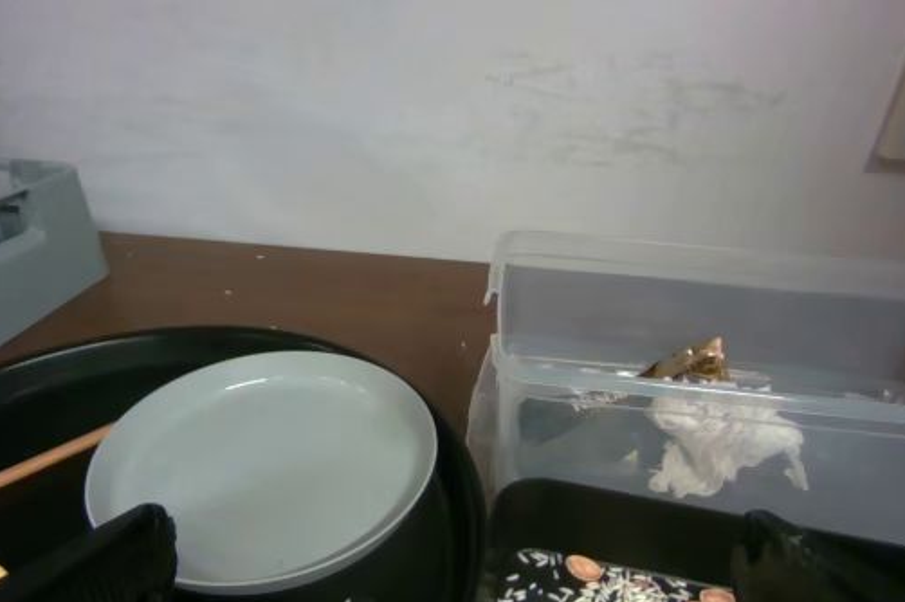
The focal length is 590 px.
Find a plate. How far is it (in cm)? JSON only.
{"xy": [278, 447], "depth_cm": 34.8}
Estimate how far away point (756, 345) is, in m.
0.44
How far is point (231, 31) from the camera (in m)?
0.54
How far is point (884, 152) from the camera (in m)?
0.52
